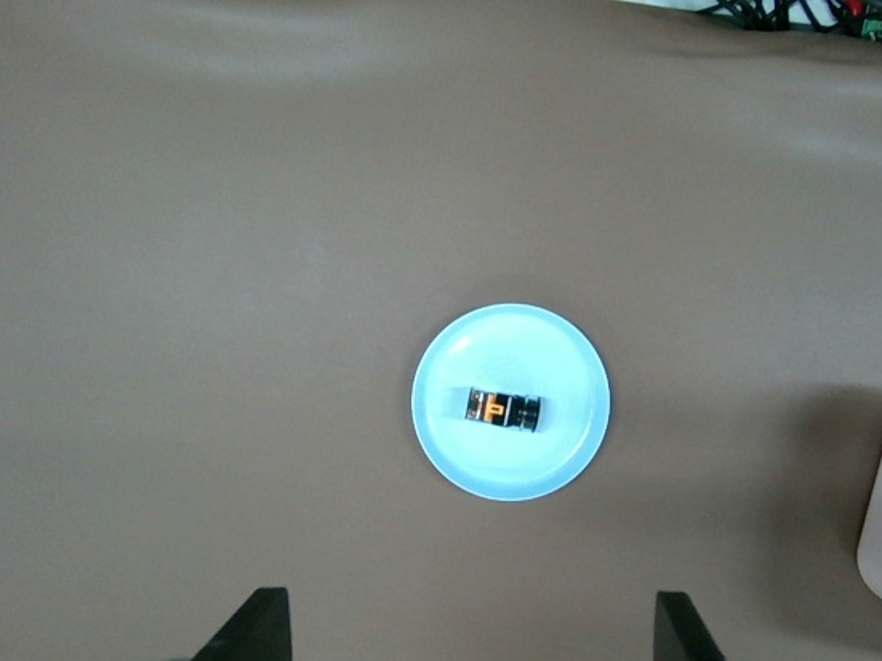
Tell me how much farther the gripper must advance to line up with the blue plate seen at (503, 348). Tell me briefly.
=> It's 438 mm.
For this frame, decide whether the end effector is aligned with the blue plate seen at (503, 348) to within 30 mm. (Y/N)
=> N.
